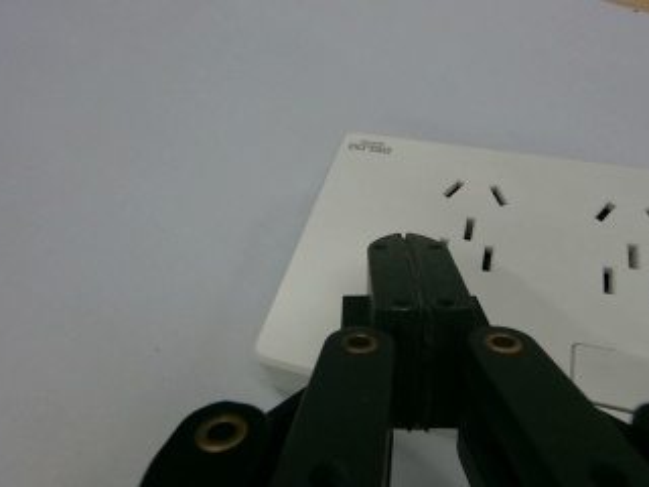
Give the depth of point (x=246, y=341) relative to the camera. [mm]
144
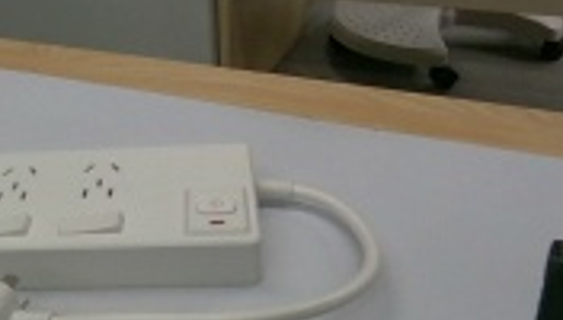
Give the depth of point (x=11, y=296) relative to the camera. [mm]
252
